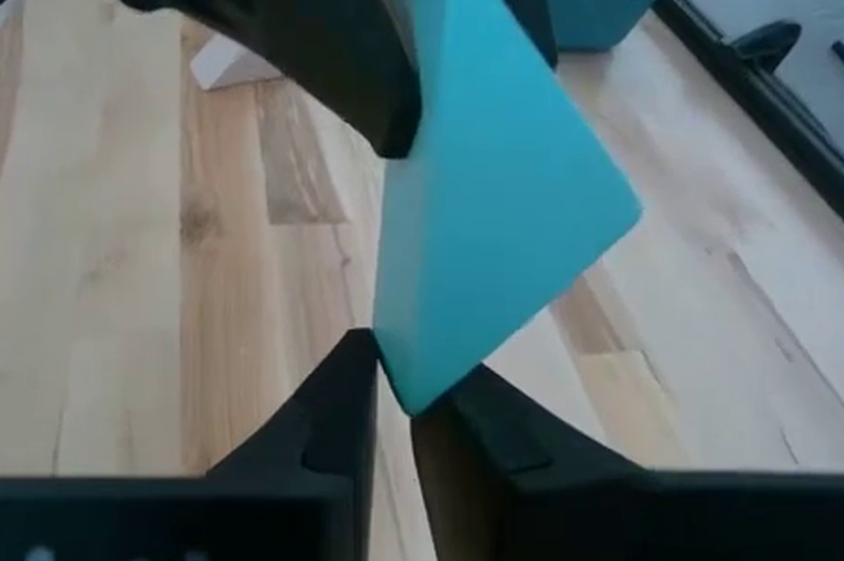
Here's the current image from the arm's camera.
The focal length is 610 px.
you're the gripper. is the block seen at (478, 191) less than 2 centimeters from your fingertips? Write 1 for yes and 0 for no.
0
